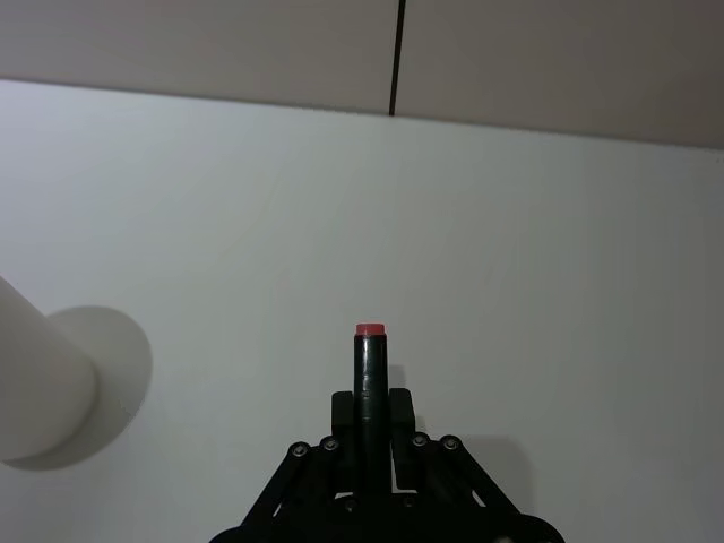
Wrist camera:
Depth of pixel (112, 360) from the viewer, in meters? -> about 0.268 m
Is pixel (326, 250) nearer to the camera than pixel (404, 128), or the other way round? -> pixel (326, 250)
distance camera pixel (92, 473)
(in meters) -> about 0.238 m
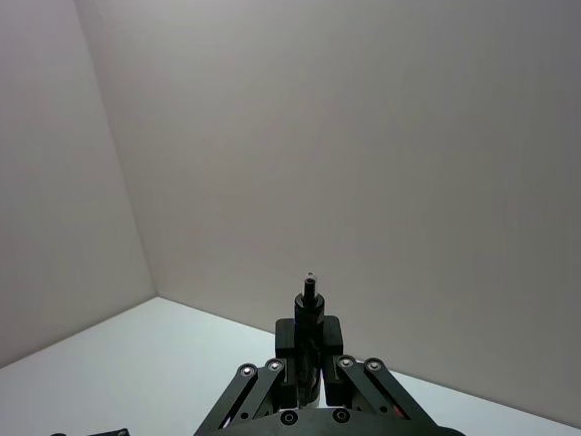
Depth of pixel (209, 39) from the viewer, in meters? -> about 0.592 m
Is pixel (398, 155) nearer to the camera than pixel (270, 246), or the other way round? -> pixel (398, 155)
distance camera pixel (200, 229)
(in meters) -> about 0.777 m
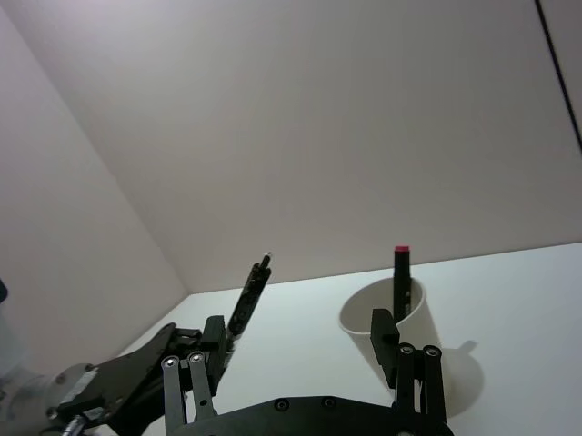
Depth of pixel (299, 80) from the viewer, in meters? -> about 0.547 m
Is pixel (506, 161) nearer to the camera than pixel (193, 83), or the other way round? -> pixel (506, 161)
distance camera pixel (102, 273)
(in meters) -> about 0.863 m
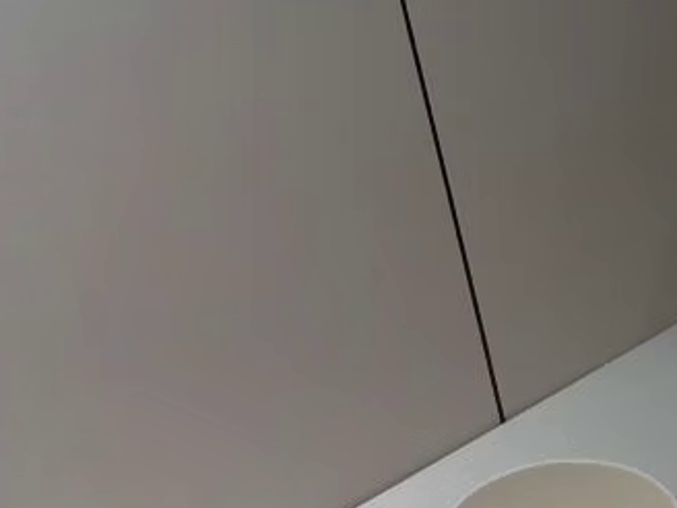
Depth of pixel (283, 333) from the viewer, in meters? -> about 0.534 m
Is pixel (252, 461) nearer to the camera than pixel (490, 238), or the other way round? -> pixel (252, 461)
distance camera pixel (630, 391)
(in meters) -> about 0.640 m
